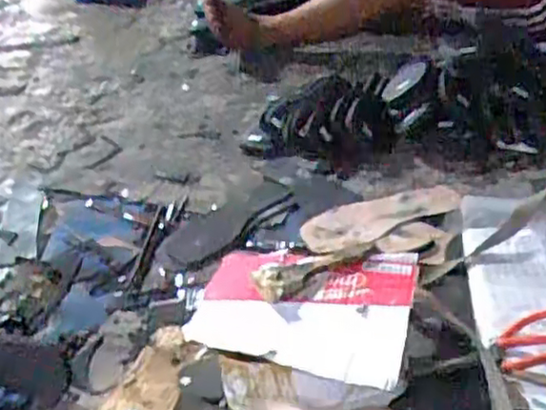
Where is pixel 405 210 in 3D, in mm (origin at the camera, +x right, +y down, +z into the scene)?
(191, 8, 995)

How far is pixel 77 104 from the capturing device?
134.7 cm

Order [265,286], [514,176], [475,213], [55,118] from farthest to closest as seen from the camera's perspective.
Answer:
[55,118] → [514,176] → [475,213] → [265,286]

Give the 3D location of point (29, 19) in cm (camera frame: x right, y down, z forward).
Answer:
(-58.6, -44.6, 167.1)

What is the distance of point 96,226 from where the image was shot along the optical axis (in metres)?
1.00

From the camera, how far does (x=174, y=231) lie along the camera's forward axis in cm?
98.4

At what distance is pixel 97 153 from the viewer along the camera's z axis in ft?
3.81

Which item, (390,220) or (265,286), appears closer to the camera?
(265,286)

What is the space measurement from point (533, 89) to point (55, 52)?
38.92 inches

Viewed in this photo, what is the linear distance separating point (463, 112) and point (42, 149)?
0.72 m

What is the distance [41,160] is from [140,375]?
54.2 centimetres

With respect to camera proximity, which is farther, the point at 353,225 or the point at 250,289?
the point at 353,225

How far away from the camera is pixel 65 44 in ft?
5.07

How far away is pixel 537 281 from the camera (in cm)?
81.3

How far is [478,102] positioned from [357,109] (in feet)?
0.82

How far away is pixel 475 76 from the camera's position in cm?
114.1

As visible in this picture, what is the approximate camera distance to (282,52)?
1.44m

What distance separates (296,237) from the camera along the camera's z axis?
96.6 cm

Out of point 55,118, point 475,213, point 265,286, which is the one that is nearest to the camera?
point 265,286

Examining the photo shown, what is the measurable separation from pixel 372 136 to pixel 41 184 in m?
0.53

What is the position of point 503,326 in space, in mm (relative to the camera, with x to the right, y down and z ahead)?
(248, 131, 741)

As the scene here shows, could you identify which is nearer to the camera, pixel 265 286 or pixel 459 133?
pixel 265 286

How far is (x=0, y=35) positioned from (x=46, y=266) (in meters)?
0.88
